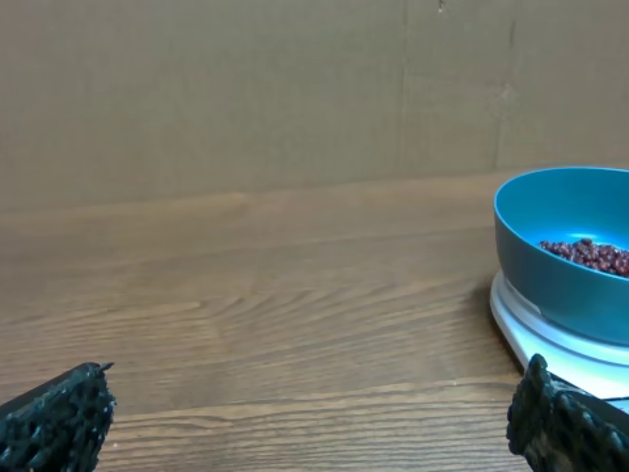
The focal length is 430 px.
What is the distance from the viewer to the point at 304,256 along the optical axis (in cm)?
44.9

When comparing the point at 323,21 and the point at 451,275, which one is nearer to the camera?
the point at 451,275

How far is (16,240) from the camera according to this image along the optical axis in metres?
0.525

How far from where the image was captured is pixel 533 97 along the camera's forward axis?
58.7 cm

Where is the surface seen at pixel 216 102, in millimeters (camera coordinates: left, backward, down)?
(128, -559, -174)

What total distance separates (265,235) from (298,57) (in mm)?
233

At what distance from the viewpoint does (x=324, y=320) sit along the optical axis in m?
0.361

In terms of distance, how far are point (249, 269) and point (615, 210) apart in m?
0.334

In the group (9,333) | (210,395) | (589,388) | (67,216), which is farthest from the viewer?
(67,216)

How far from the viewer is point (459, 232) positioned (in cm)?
47.3

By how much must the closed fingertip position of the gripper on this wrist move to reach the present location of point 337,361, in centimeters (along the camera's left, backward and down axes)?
(-1.7, -22.5, 6.0)

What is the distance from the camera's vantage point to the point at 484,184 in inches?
22.84

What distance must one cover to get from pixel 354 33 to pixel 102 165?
38.0 cm

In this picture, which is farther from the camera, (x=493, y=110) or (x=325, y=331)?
(x=493, y=110)

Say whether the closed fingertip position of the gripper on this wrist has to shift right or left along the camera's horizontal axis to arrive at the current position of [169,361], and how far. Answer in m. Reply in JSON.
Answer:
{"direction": "left", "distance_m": 0.113}

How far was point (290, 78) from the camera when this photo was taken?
1.804 feet

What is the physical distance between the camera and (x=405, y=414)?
277mm

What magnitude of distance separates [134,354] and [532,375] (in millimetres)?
321

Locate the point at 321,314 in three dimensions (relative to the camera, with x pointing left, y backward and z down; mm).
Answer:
(-6, -368, 67)

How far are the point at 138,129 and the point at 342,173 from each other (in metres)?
0.285

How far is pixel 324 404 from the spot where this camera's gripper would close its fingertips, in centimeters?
21.0

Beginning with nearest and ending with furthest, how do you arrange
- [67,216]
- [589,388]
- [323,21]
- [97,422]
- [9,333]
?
[97,422], [589,388], [9,333], [323,21], [67,216]

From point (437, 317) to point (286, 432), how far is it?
15.8 cm

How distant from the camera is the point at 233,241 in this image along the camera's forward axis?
48.6 cm

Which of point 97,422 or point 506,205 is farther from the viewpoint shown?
point 506,205

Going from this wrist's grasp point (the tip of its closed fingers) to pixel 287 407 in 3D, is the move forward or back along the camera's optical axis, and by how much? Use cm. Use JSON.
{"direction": "forward", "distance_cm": 19.3}

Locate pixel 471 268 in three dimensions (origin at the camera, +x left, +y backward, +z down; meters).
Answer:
(-0.153, -0.412, 0.031)
